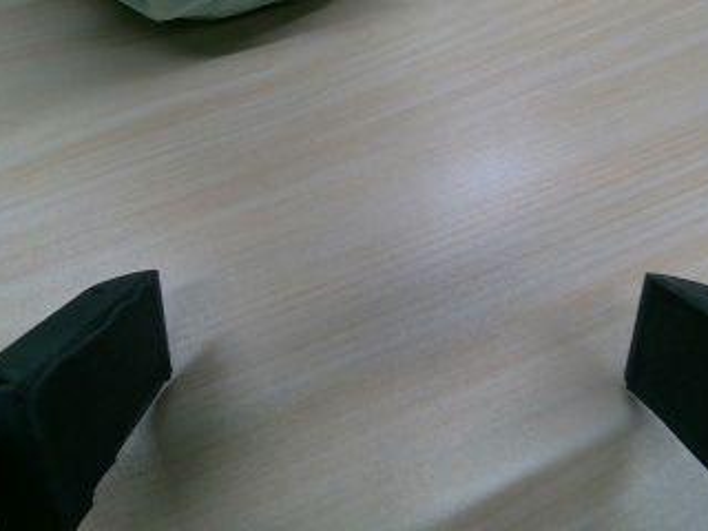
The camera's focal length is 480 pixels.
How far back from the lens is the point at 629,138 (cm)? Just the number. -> 12.9
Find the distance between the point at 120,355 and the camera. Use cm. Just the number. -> 7.2
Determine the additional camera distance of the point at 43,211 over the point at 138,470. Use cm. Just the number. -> 2.7
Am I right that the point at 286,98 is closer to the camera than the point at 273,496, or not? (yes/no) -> No
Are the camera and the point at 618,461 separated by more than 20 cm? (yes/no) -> No
